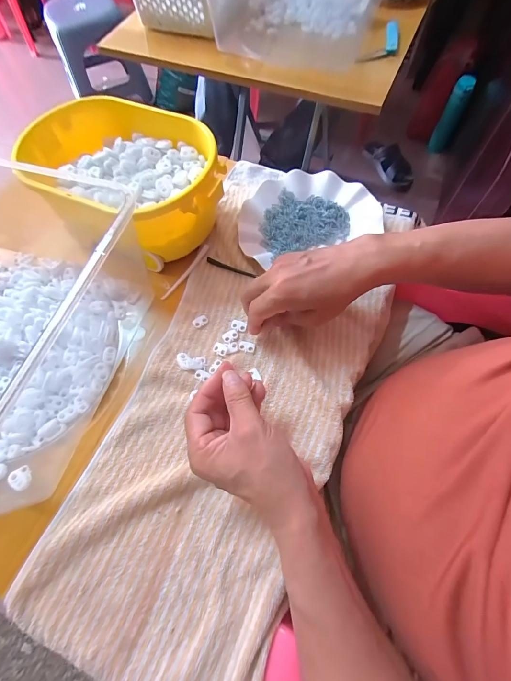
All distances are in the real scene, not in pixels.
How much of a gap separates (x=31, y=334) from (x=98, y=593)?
10.78 inches

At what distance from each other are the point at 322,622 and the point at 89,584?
21.1 cm

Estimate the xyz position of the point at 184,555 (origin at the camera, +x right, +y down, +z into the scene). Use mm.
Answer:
(-65, 199, 278)

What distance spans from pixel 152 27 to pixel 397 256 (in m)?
0.765

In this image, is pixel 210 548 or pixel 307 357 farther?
pixel 307 357

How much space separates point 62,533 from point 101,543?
3.7 centimetres

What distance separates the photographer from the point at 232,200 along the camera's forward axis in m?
0.466

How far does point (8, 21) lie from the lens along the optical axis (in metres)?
1.668

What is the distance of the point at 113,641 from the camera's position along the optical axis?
25.1 centimetres

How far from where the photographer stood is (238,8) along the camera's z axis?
67.0cm

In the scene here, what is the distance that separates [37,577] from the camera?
27.1cm

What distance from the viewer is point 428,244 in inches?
11.87

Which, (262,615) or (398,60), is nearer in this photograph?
(262,615)

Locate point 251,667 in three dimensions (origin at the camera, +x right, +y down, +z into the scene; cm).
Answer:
(-0.3, 26.2, 23.7)

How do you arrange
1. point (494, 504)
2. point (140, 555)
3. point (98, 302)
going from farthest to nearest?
point (98, 302), point (140, 555), point (494, 504)

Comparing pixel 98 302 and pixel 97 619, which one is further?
pixel 98 302

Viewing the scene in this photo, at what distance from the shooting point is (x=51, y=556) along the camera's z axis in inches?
10.84

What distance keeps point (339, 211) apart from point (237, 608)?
0.463 metres

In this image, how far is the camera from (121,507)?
0.289m

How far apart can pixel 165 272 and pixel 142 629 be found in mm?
378

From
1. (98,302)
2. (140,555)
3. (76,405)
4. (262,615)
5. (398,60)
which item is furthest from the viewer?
(398,60)

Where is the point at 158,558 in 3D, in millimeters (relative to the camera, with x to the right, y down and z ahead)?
(-89, 201, 278)

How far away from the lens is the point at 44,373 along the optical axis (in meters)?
0.340
